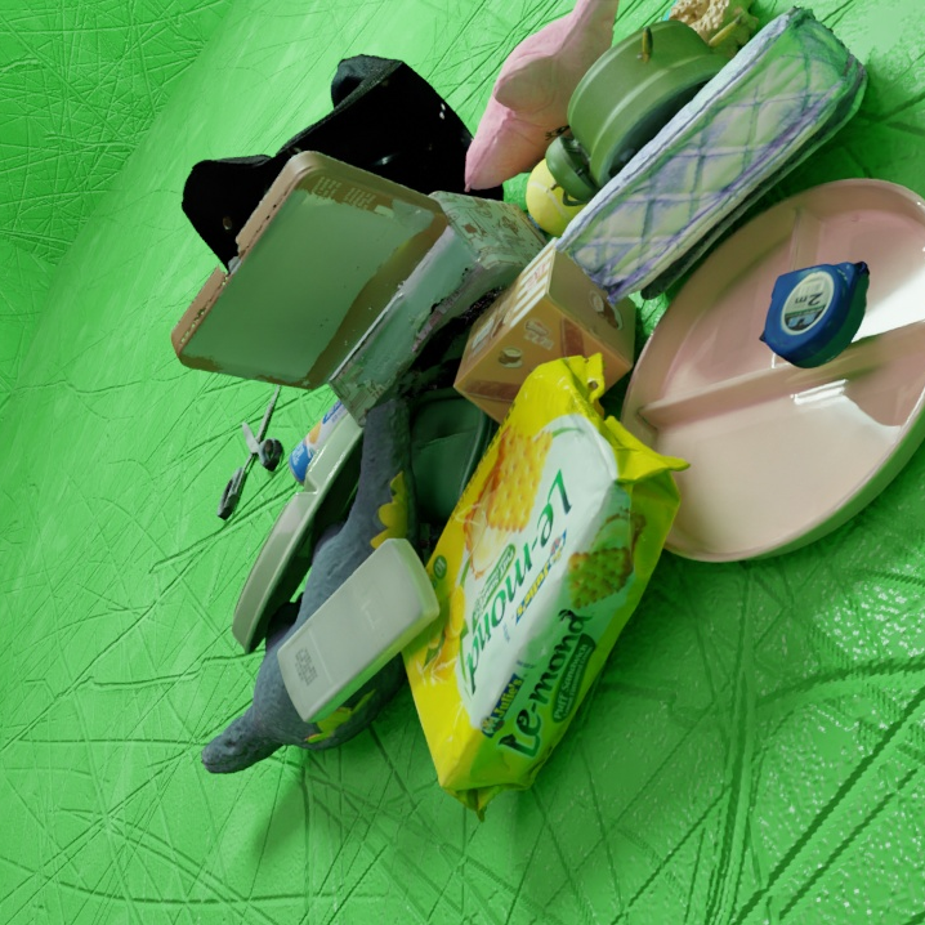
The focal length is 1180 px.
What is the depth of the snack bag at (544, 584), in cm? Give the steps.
Opposite edges: (627, 430), (437, 780)
True size across the line of sight: about 23.5 cm
Size in pixels = sqrt((627 - 437)^2 + (780 - 430)^2) = 398 px
Distance from the camera = focal length * true size / size in pixels = 1180 * 23.5 / 398 = 69.7 cm
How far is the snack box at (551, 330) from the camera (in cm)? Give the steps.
Opposite edges: (604, 290), (488, 415)
True size across the line of sight: about 11.5 cm
Size in pixels = sqrt((604 - 488)^2 + (415 - 290)^2) = 171 px
Distance from the camera = focal length * true size / size in pixels = 1180 * 11.5 / 171 = 79.4 cm
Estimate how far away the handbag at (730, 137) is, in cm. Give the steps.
Opposite edges: (594, 283), (838, 39)
True size across the line of sight: about 21.2 cm
Size in pixels = sqrt((838 - 594)^2 + (283 - 39)^2) = 345 px
Distance from the camera = focal length * true size / size in pixels = 1180 * 21.2 / 345 = 72.5 cm
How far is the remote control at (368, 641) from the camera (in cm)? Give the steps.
Opposite edges: (287, 694), (425, 567)
True size across the line of sight: about 12.1 cm
Size in pixels = sqrt((425 - 287)^2 + (694 - 567)^2) = 188 px
Distance from the camera = focal length * true size / size in pixels = 1180 * 12.1 / 188 = 75.9 cm
